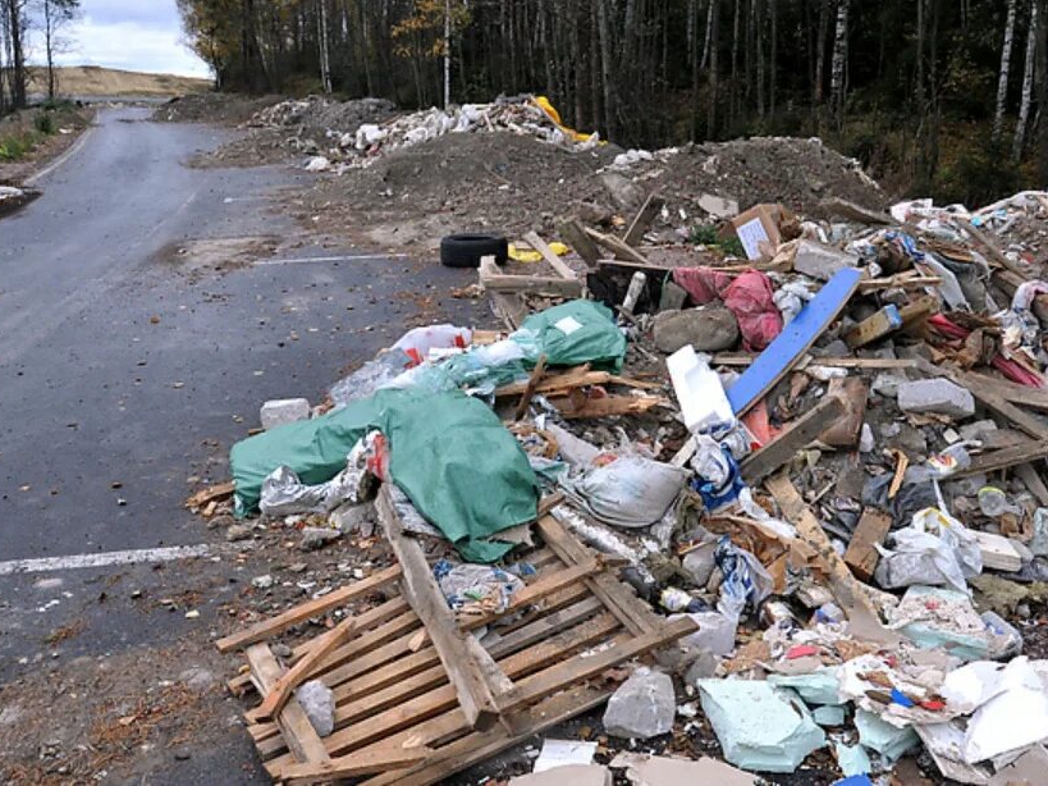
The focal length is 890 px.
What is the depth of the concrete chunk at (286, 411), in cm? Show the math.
Edge pixels: (259, 418), (310, 403)
True span ≈ 36.8 cm
Span in pixels = √((310 − 259)² + (418 − 403)²) = 53 px
Distance = focal length × true span ÷ span in pixels = 890 × 36.8 ÷ 53 = 618.0 cm
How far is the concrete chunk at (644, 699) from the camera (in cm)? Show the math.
Edge pixels: (605, 708), (677, 708)
True span ≈ 27.8 cm
Span in pixels = 677 − 605 = 72 px
Distance = focal length × true span ÷ span in pixels = 890 × 27.8 ÷ 72 = 343.6 cm
